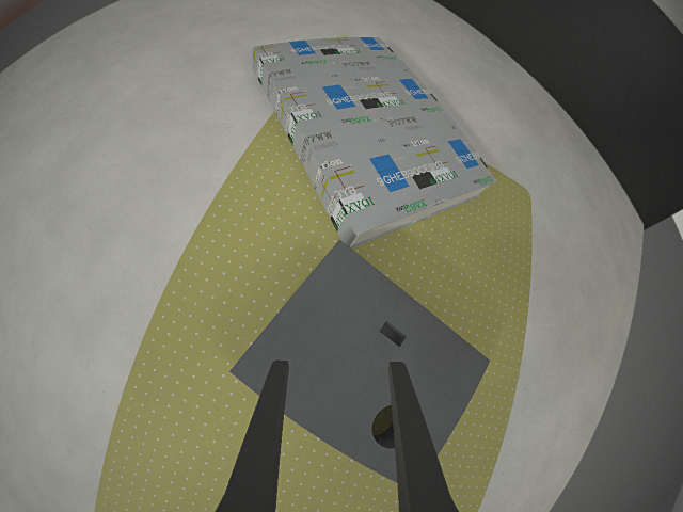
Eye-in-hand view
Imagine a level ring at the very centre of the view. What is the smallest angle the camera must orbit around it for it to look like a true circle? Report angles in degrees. 23
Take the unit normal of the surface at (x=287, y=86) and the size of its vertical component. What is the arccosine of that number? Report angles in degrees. 0
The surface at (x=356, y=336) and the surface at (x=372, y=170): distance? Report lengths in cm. 11.5
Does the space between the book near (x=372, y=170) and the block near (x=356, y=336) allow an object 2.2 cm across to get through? no
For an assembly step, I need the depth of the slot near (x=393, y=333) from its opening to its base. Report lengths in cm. 0.8
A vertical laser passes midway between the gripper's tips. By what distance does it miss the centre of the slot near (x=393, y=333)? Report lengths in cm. 4.5
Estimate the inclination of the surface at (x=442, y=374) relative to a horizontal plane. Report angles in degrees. 0
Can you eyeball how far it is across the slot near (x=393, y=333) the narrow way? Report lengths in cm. 0.8
